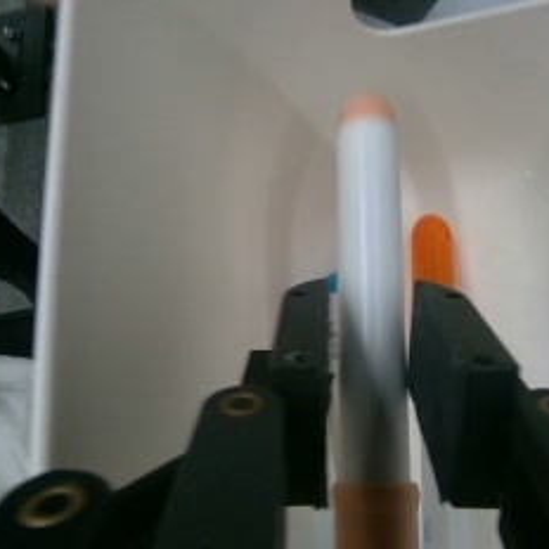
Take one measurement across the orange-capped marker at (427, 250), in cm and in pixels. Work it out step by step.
Physical size ≈ 1.6 cm
Edges: (412, 250), (455, 250)
Apparent size = 455 - 412 = 43 px
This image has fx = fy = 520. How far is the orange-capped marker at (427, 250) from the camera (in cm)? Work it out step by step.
Distance = focal length · physical size / apparent size = 520 · 1.6 / 43 = 19.3 cm
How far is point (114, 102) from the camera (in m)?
0.087
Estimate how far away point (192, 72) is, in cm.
11.6
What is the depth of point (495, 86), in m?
0.164
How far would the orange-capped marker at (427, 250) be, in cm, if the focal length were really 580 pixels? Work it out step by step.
Distance = focal length · physical size / apparent size = 580 · 1.6 / 43 = 21.6 cm
